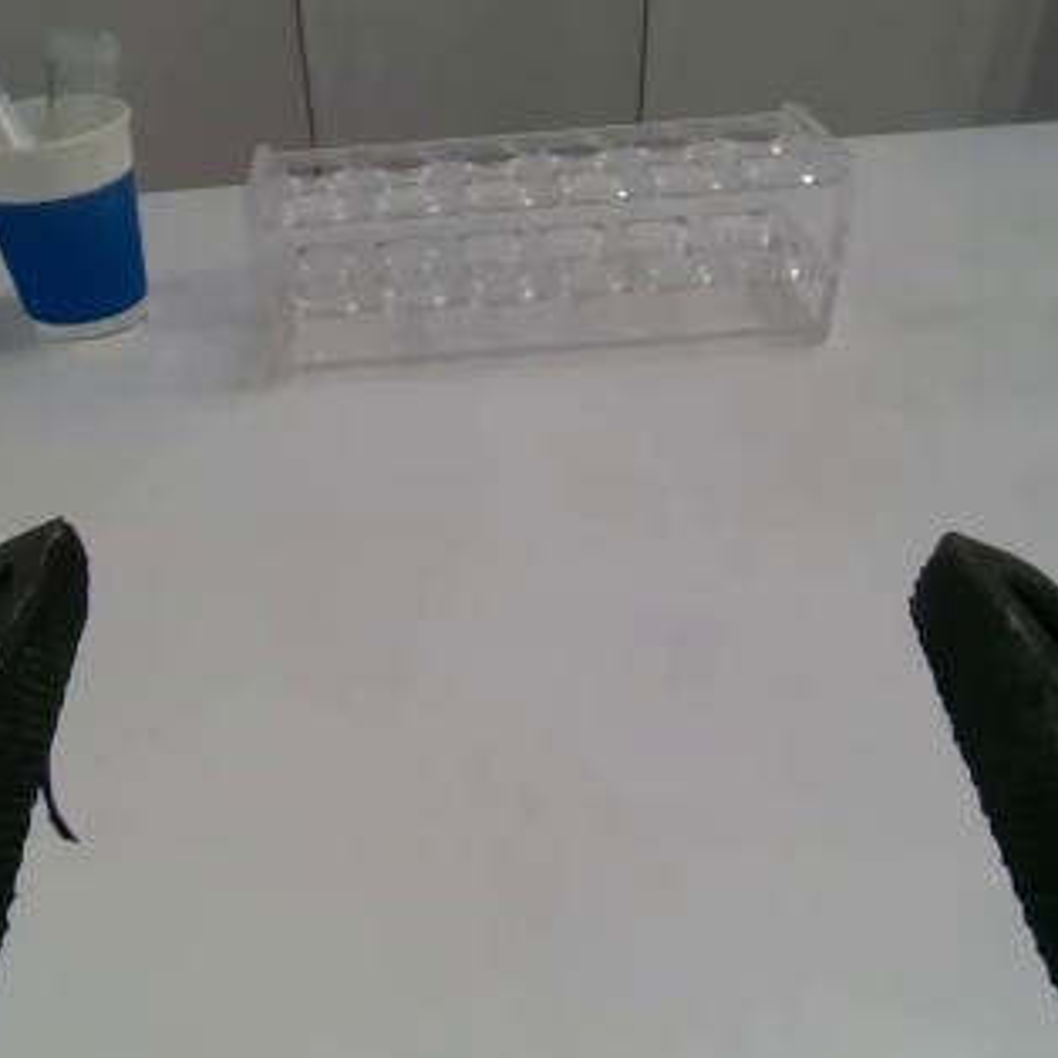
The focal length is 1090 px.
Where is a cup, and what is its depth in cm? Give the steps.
Position in the image: (55, 187)
Opposite edges: (29, 101), (122, 325)
Size in pixels = √((122 − 29)² + (325 − 101)²) = 243 px
True size ≈ 10.9 cm
Depth = focal length × true size ÷ size in pixels = 1090 × 10.9 ÷ 243 = 48.9 cm
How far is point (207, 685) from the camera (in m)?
0.329
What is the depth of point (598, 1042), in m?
0.235
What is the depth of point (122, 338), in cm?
50.8
